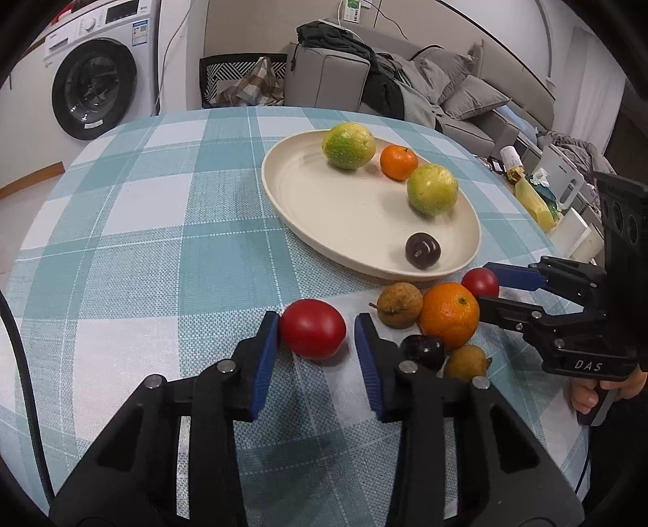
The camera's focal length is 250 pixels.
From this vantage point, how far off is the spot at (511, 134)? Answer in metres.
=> Estimated at 1.076 m.
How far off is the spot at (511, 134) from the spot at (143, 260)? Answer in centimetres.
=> approx 181.6 cm
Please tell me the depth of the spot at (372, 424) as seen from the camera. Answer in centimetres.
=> Somewhere near 10.3 cm.
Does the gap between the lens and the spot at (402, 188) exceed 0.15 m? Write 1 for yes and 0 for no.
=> 1
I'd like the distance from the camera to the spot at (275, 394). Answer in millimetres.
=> Close to 106 mm.
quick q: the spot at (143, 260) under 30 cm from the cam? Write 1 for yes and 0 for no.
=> 1
